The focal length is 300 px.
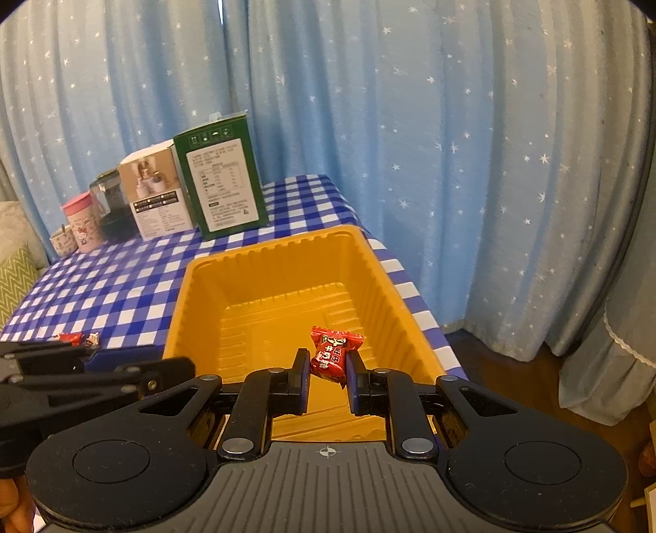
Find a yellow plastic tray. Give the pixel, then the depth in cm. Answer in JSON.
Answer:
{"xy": [270, 250], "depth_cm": 36.6}

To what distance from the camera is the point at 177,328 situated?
0.27 metres

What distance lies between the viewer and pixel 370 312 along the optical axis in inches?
11.95

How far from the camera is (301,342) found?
32.4cm

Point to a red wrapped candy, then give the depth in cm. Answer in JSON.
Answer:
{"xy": [334, 352], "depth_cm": 14.0}

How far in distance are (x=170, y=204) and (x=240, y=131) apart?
0.23 m

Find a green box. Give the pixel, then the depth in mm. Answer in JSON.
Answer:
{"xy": [223, 184], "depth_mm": 483}

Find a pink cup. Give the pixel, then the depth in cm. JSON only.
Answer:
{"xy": [82, 221], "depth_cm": 57.8}

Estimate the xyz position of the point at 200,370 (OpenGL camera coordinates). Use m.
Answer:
(-0.122, -0.082, -0.269)

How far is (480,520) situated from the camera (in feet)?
0.11

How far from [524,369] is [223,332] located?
1199 mm

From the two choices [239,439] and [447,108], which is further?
[447,108]

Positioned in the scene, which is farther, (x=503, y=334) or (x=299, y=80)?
(x=503, y=334)

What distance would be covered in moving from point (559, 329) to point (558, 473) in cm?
131.0

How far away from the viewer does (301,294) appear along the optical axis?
38.4 centimetres

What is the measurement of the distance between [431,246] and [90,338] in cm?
89.5

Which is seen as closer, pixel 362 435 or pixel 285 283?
pixel 362 435

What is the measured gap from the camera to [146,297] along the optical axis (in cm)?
41.9

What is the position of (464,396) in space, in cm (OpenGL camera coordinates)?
(4.0, -3.3, -7.9)

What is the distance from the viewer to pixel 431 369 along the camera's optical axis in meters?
0.20

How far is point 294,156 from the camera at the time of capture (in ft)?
2.46
